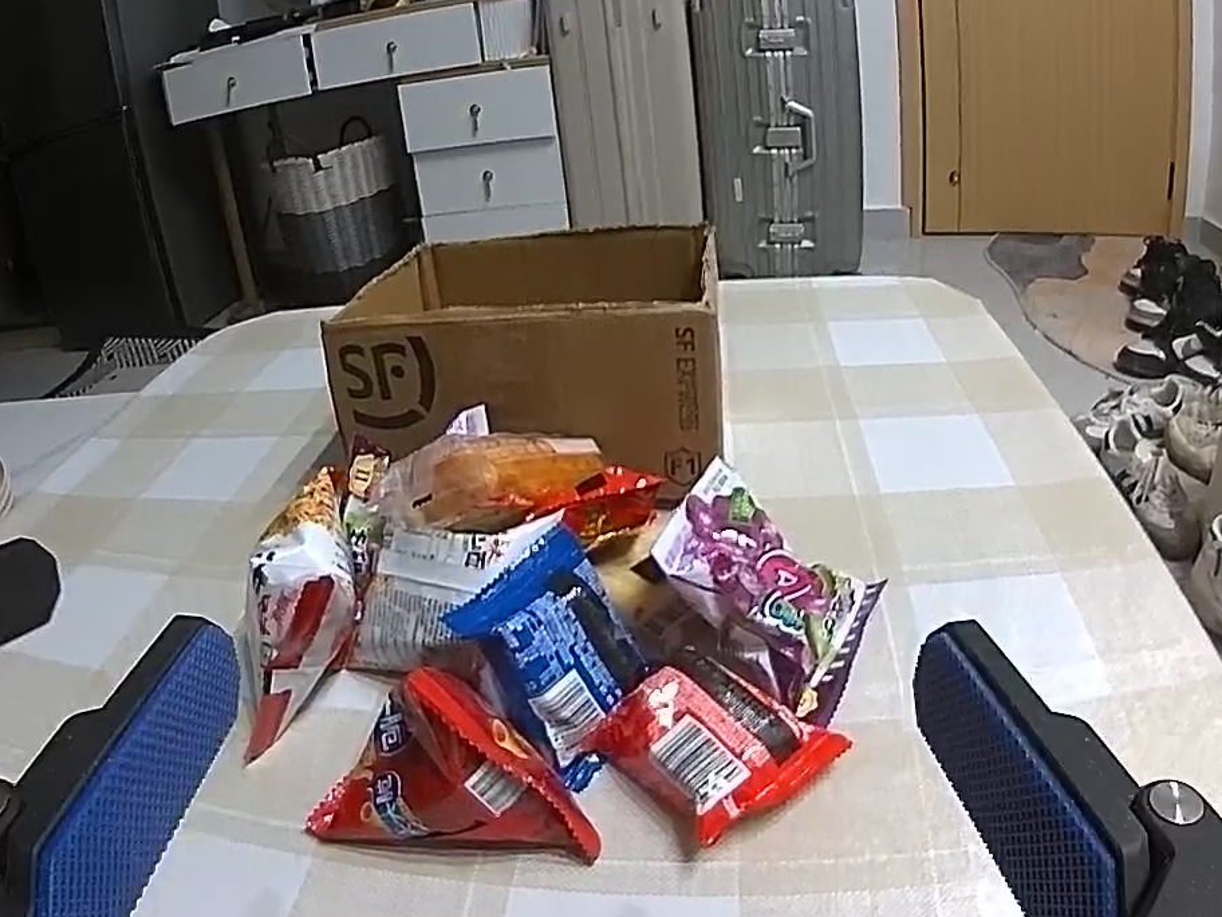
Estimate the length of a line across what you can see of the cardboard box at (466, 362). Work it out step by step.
Real span ≈ 20.7 cm
Opposite edges: (326, 366), (719, 356)
Span in pixels = sqrt((719 - 326)^2 + (366 - 356)^2) = 393 px
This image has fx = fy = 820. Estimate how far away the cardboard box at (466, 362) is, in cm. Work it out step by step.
Distance from the camera = focal length * real span / span in pixels = 820 * 20.7 / 393 = 43.2 cm
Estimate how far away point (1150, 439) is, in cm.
119.0
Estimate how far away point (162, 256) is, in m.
2.136
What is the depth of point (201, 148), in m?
2.232
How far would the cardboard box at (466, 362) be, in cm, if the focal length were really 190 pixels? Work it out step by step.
Distance from the camera = focal length * real span / span in pixels = 190 * 20.7 / 393 = 10.0 cm
